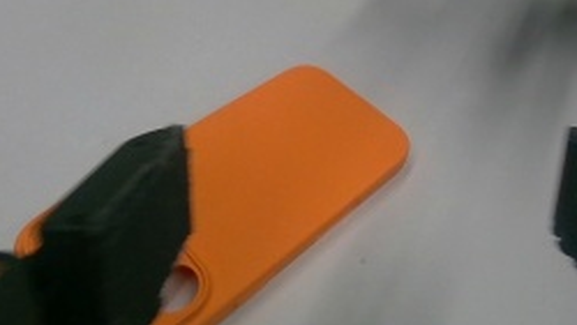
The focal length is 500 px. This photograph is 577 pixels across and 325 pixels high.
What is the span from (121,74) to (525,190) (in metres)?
0.203

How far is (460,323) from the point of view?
0.185m

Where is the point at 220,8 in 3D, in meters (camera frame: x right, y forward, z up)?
(-0.040, 0.294, 0.091)

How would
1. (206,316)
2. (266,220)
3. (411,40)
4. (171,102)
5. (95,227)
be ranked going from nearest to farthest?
(95,227) < (206,316) < (266,220) < (171,102) < (411,40)

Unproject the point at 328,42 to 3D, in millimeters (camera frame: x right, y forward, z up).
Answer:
(23, 277, 68)

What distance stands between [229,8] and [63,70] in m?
0.097

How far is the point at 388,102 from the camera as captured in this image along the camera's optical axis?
251 millimetres

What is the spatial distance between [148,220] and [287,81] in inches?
6.70

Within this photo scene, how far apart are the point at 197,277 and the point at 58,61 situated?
15.0 centimetres

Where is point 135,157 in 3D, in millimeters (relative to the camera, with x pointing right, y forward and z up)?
(-25, 86, 1)

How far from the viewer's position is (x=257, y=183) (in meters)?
0.207

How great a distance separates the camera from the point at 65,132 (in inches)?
9.25

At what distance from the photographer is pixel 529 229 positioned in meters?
0.209

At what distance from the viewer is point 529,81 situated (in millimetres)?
263

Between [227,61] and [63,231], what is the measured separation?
0.683ft

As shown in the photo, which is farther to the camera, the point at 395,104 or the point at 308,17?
the point at 308,17

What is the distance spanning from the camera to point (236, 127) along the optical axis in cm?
22.4

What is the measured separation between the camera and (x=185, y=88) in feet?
0.831

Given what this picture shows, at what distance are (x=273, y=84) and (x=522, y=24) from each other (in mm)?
167

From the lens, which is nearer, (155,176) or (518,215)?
(155,176)

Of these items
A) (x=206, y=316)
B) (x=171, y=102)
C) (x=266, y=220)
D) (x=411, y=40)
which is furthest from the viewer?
(x=411, y=40)

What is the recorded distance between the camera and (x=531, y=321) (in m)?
0.185

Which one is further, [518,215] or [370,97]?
[370,97]
